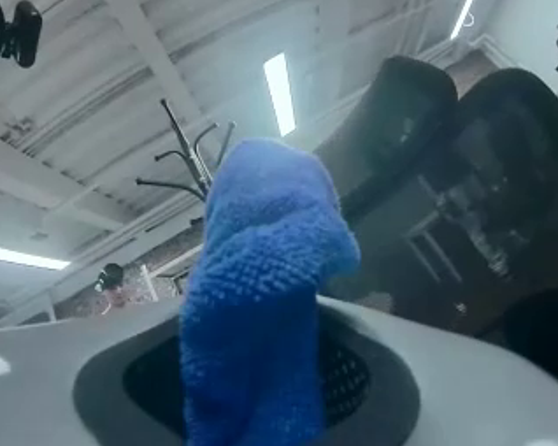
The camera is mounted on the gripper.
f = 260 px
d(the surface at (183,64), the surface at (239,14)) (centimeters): 61
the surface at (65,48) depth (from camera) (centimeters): 113
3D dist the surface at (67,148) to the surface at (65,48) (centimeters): 98
